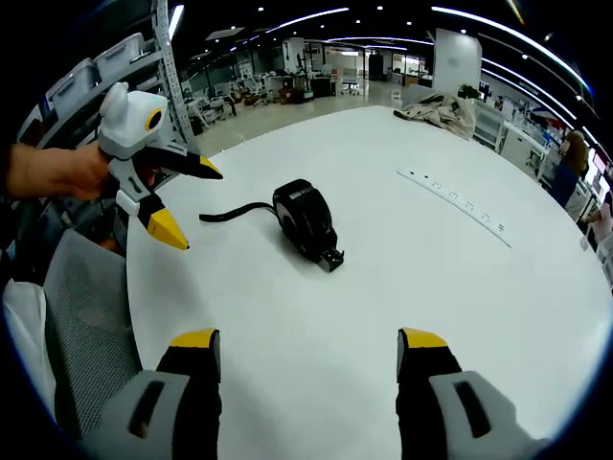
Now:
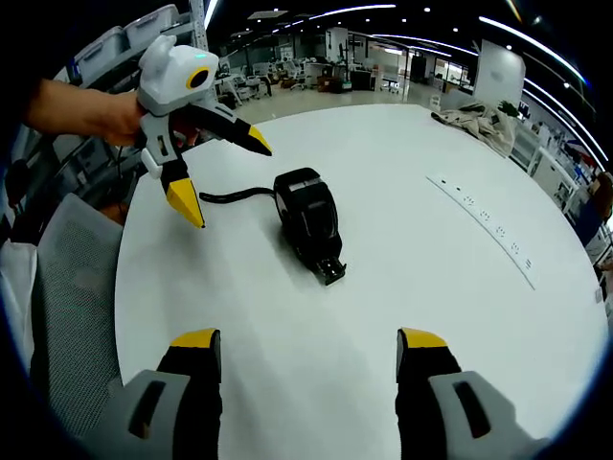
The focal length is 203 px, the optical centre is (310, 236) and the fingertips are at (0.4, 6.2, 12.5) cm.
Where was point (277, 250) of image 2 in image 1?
[281, 251]
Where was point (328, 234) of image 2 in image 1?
[325, 229]
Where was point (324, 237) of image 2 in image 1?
[322, 232]
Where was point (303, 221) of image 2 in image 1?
[305, 222]
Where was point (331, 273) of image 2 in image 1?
[333, 261]
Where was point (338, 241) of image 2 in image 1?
[334, 235]
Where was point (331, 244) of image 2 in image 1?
[329, 238]
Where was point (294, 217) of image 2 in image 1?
[297, 220]
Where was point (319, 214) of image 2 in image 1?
[317, 214]
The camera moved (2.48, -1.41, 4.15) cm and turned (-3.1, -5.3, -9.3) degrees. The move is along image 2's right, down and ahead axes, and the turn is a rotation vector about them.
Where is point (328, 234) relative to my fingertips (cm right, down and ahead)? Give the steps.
Same point in image 1: (325, 229)
Lens distortion: small
Without the rotation = (325, 229) rotated by (3.1, 5.3, 9.3) degrees = (346, 222)
Disparity in x = 346 - 328 = 18 px
Pixels from centre = 346 - 310 = 36 px
Depth = (focal length × move right - pixels from centre × move ahead) / disparity = (203 × 2.48 - 36 × 4.15) / 18 = (503.44 - 149.4) / 18 = 354.04 / 18 = 19.7 cm
Right of the camera = (x - centre x) × depth / focal length = (328 - 310) × 19.7 / 203 = 1.7 cm
Down from the camera = (y - centre y) × depth / focal length = (234 - 236) × 19.7 / 203 = -0.2 cm
Offset = (right, down, depth) - fingertips = (1.7, -0.2, 19.7) - (0.4, 6.2, 12.5) = (1.3, -6.4, 7.2) cm
If I closed now, would that point be between the fingertips? no
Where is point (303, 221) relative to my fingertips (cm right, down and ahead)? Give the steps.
Same point in image 1: (305, 222)
Lens distortion: small
Without the rotation = (305, 222) rotated by (3.1, 5.3, 9.3) degrees = (327, 212)
Disparity in x = 327 - 303 = 24 px
Pixels from centre = 327 - 310 = 17 px
Depth = (focal length × move right - pixels from centre × move ahead) / disparity = (203 × 2.48 - 17 × 4.15) / 24 = (503.44 - 70.55) / 24 = 432.89 / 24 = 18.0 cm
Right of the camera = (x - centre x) × depth / focal length = (303 - 310) × 18.0 / 203 = -0.6 cm
Down from the camera = (y - centre y) × depth / focal length = (221 - 236) × 18.0 / 203 = -1.3 cm
Offset = (right, down, depth) - fingertips = (-0.6, -1.3, 18.0) - (0.4, 6.2, 12.5) = (-1.0, -7.5, 5.5) cm
If I closed now, would that point be between the fingertips? no
